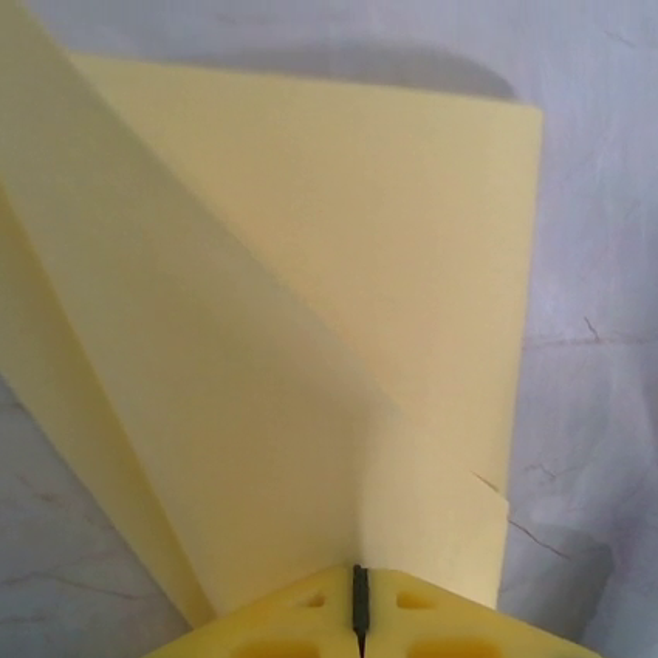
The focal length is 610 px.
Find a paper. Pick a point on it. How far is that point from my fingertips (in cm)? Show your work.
Where the fingertips would meet: pixel (361, 603), depth ≈ 9.3 cm
Paper: pixel (243, 285), depth ≈ 7.3 cm
Ahead = object depth - fingertip depth = 7.3 - 9.3 = -2.0 cm
Right of the fingertips ≈ -1.4 cm
Down from the fingertips ≈ -4.6 cm
Straight-line distance = sqrt(ahead^2 + right^2 + down^2) = sqrt((-2.0)^2 + (-1.4)^2 + (-4.6)^2) = 5.2 cm
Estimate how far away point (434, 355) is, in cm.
9.5
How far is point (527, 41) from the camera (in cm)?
9.1
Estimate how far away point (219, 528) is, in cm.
7.9
